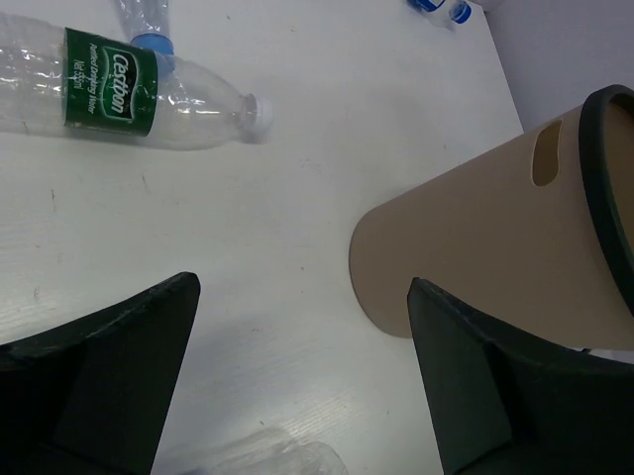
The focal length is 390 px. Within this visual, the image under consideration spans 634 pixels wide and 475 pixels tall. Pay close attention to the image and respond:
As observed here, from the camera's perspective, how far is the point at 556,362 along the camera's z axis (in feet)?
0.225

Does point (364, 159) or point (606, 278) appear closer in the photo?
point (606, 278)

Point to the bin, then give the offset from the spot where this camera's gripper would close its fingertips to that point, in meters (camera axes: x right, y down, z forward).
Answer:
(485, 247), offset (0.129, -0.012, 0.134)

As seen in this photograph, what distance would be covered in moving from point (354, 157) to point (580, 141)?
0.259 metres

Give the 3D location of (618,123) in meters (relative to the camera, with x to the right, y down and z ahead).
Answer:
(0.246, -0.096, 0.313)

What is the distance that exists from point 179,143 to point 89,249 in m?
0.117

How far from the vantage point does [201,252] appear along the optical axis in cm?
32.7

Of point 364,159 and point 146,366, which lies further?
point 364,159

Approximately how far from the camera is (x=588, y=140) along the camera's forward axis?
0.753 feet

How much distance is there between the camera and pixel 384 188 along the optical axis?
0.482 m

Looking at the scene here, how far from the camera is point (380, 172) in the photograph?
0.484 meters

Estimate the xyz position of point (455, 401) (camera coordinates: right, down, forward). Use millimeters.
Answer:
(35, 41, 99)

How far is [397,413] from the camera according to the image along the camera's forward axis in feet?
1.361

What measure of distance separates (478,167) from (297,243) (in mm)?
178

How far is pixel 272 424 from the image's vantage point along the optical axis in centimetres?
33.0

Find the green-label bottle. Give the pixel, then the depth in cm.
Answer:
(109, 87), 25.3 cm

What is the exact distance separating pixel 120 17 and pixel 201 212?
7.14 inches

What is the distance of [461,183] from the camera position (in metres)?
0.315

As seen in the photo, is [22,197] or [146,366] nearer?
[146,366]
